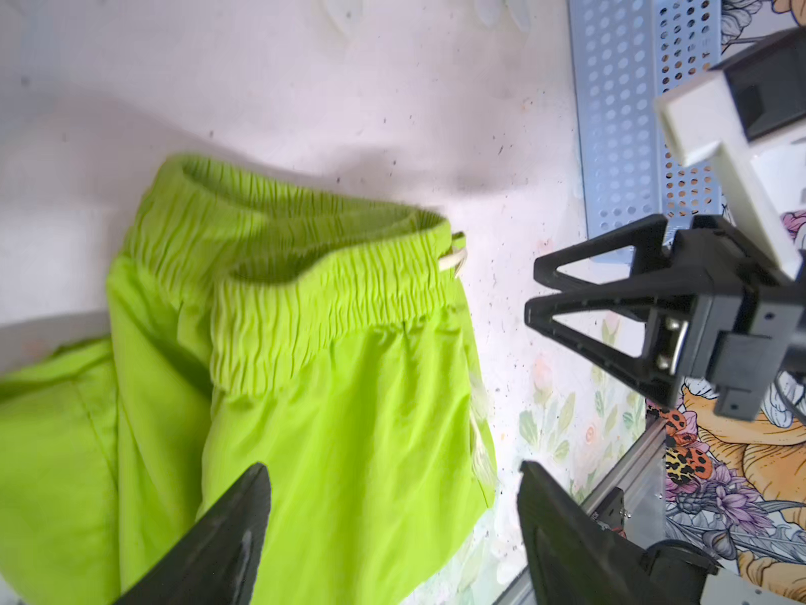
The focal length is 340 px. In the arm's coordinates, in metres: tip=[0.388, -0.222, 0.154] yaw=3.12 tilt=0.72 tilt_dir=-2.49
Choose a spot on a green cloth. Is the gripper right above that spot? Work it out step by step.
Green cloth: at (288, 347)
Going straight down, the gripper lands at: (285, 392)
Offset right in the picture ≈ 0.000 m
Offset up in the picture ≈ 0.023 m
Picture right, in the arm's axes = (cos(yaw), sin(yaw)) = (cos(3.12), sin(3.12)) = (-1.000, 0.022)
Picture up, in the arm's axes = (-sin(yaw), cos(yaw)) = (-0.022, -1.000)
Move = offset right · picture right + offset up · picture up = 0.000 · (-1.000, 0.022) + 0.023 · (-0.022, -1.000) = (-0.001, -0.023) m
Goal = tip + move = (0.388, -0.222) + (-0.001, -0.023) = (0.387, -0.245) m
Distance to move = √((-0.001)² + (-0.023)²) = 0.023 m
Lined up (within 0.02 m)? 0.023 ≥ 0.02, so no
